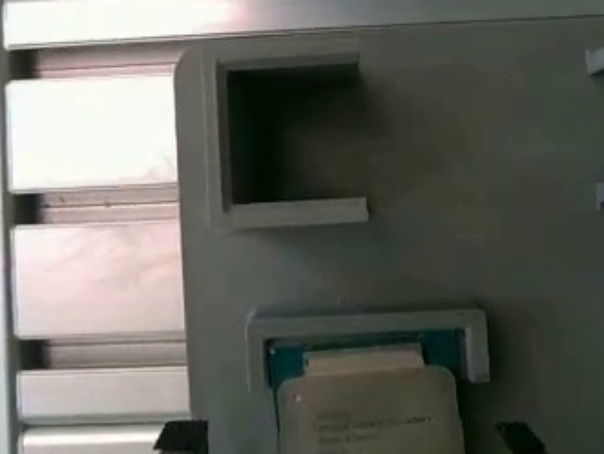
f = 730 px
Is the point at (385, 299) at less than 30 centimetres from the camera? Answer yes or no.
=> Yes.
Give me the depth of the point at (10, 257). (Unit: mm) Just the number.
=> 201
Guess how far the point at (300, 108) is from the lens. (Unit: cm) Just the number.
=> 18.7
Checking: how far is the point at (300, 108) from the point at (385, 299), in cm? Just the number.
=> 5.4
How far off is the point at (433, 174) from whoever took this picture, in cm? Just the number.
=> 18.7
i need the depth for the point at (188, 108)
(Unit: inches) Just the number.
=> 7.4
